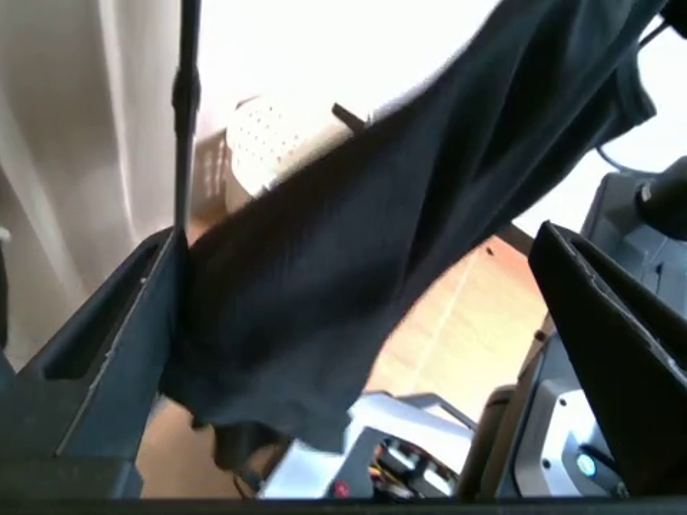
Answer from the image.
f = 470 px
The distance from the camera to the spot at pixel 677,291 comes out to 21.1 inches.
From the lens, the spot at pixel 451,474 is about 40.0 inches away.
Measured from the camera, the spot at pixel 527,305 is 65.9 inches away.
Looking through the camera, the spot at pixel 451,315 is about 61.3 inches away.
